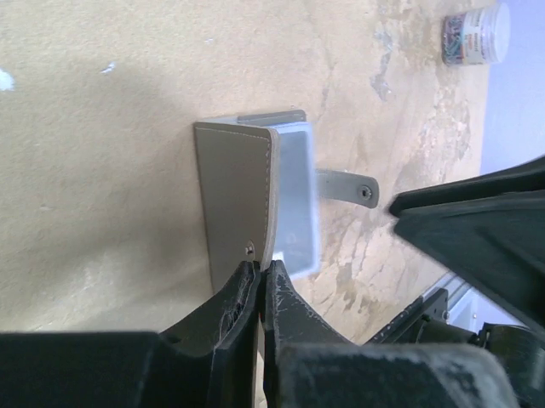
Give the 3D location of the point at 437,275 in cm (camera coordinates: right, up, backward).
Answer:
(22.7, -9.9, -49.4)

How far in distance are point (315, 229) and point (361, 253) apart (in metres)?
0.097

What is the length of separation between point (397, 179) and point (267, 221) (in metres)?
0.261

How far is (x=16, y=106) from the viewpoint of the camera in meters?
0.130

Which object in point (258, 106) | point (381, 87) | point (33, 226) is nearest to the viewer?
point (33, 226)

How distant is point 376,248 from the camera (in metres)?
0.347

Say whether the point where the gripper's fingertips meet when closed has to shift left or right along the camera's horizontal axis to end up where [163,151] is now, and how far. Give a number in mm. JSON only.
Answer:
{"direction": "left", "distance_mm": 48}

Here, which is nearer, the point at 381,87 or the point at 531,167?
the point at 531,167

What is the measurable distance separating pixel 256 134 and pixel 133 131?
0.061 metres

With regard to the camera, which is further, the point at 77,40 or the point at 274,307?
the point at 77,40

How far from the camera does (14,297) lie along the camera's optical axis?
137mm

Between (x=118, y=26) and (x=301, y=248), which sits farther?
(x=301, y=248)

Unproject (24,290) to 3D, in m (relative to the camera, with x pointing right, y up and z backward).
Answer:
(-0.093, -0.033, -0.139)

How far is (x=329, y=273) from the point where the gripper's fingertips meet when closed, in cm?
15.5

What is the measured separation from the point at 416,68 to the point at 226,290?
1.119ft

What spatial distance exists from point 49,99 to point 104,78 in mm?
23

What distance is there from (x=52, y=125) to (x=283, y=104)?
0.132m

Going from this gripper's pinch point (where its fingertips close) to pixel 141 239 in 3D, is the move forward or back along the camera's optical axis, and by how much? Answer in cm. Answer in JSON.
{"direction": "forward", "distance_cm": 2.3}

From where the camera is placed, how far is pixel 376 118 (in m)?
0.316

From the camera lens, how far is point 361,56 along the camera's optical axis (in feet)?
0.940

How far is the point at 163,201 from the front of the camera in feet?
0.581

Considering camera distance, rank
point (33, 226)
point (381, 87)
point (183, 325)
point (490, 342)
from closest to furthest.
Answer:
point (183, 325)
point (33, 226)
point (381, 87)
point (490, 342)

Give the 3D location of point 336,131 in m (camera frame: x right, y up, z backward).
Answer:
(0.049, 0.055, -0.275)

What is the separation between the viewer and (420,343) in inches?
16.06

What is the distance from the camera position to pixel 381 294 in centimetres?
37.0

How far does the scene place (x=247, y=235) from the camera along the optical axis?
0.514ft

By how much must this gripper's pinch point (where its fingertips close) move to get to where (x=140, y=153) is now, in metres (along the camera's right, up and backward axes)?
(-0.056, 0.049, -0.018)
